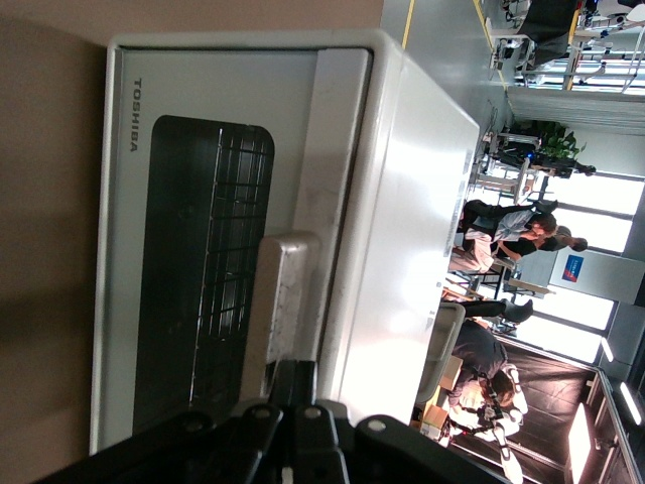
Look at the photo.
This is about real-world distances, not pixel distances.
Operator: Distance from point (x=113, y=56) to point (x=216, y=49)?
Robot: Approximately 8.1 cm
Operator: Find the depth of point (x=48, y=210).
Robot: Approximately 24.4 cm
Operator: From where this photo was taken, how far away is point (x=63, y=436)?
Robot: Approximately 29.0 cm
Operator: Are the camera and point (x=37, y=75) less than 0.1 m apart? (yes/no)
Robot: No
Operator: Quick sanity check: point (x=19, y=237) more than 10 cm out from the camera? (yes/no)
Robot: Yes
